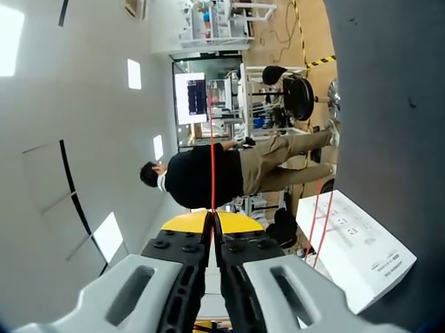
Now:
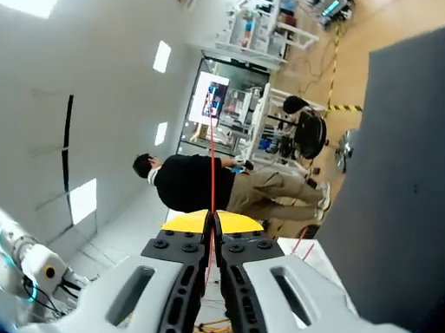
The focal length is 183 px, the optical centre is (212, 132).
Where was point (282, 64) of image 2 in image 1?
[250, 42]
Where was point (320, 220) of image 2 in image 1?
[336, 173]
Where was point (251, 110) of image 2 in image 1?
[234, 94]
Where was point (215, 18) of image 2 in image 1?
[172, 20]
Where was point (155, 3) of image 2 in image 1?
[110, 26]
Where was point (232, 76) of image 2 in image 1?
[207, 69]
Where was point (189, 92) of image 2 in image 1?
[171, 98]
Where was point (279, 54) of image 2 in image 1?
[244, 33]
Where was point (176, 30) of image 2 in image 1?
[139, 45]
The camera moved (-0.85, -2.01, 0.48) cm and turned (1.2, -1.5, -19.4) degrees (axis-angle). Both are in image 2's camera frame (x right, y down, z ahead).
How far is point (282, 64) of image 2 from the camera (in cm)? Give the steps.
Same point in image 1: (250, 42)
Lens distortion: too large to triangulate
Estimated depth ≈ 415.7 cm
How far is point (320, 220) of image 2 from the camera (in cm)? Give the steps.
Same point in image 1: (336, 173)
Lens distortion: too large to triangulate
Estimated depth ≈ 129.0 cm
